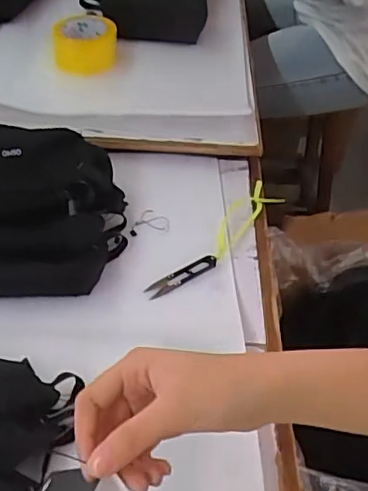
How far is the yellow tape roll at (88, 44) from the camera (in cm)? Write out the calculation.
Endpoints: (53, 44), (116, 44)
True span ≈ 11.2 cm
Span in the image = 116 - 53 = 63 px
Focal length ≈ 580 px
Distance = focal length * true span / span in the image = 580 * 11.2 / 63 = 103.1 cm
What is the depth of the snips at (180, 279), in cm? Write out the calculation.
Endpoints: (145, 292), (214, 255)
True span ≈ 9.9 cm
Span in the image = sqrt((214 - 145)^2 + (292 - 255)^2) = 78 px
Distance = focal length * true span / span in the image = 580 * 9.9 / 78 = 73.6 cm
